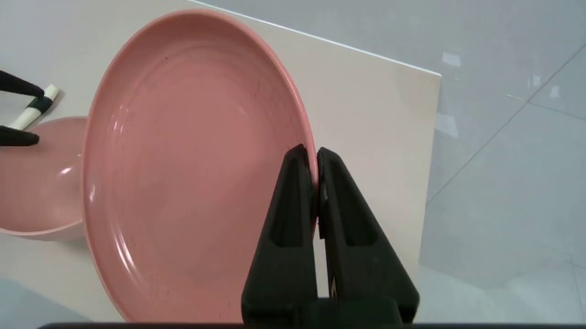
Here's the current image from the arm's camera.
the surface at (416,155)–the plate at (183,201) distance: 13.4 in
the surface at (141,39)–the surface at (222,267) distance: 5.0 in
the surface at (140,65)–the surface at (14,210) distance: 10.2 in
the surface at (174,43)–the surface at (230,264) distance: 4.7 in
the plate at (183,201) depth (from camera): 6.7 in
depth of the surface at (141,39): 6.1 in
